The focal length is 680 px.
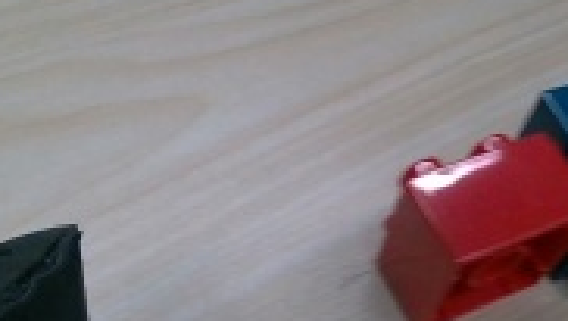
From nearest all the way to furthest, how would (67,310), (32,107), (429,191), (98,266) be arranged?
(67,310) → (429,191) → (98,266) → (32,107)

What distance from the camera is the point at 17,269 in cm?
7.8

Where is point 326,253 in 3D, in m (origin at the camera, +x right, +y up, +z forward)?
(0.009, -0.021, 0.148)

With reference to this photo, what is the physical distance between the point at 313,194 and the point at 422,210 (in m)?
0.042

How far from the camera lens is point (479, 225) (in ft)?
0.383

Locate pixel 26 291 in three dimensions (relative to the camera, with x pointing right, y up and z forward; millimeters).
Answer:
(-29, -15, 76)

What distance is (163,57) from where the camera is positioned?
18.0cm

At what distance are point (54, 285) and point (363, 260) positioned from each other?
8.0cm

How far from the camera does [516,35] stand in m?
0.193

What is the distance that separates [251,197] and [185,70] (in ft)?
0.139

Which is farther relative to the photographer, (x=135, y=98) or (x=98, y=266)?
(x=135, y=98)

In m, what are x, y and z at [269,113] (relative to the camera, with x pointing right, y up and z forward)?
(-0.003, 0.011, 0.171)

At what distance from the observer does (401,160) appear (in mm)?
164

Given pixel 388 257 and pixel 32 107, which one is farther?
pixel 32 107

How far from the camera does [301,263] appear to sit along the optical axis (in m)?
0.146

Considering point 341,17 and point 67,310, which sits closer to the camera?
point 67,310

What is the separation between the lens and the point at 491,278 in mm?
135

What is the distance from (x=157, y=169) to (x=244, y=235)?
0.027 meters

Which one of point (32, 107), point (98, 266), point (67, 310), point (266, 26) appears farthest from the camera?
point (266, 26)

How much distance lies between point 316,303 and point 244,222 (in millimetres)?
25

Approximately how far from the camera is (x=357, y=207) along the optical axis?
15.6 cm

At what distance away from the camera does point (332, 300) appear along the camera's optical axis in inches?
5.56

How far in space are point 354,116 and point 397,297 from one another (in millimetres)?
51
